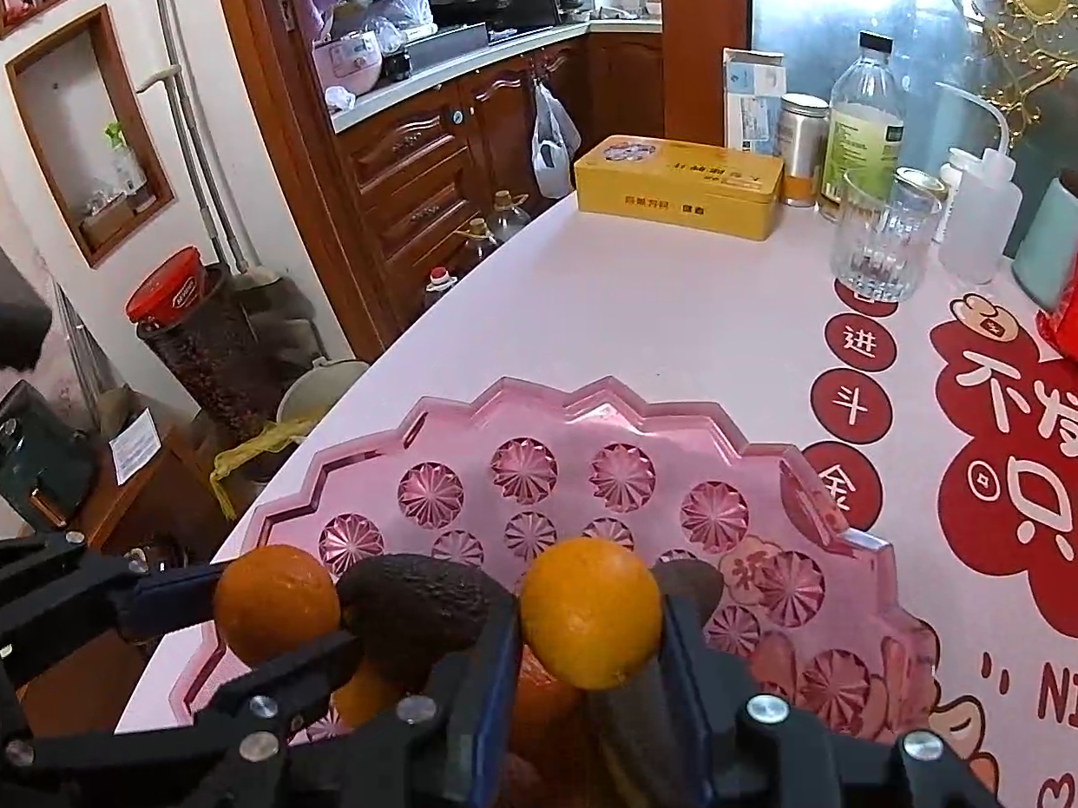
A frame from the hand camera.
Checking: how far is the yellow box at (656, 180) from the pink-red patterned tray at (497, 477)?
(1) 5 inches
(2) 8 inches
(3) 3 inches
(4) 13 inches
(4) 13 inches
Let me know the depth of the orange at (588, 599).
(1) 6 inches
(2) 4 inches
(2) 4 inches
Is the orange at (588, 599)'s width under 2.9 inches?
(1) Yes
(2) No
(1) Yes
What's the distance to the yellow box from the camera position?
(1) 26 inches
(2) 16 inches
(2) 16 inches
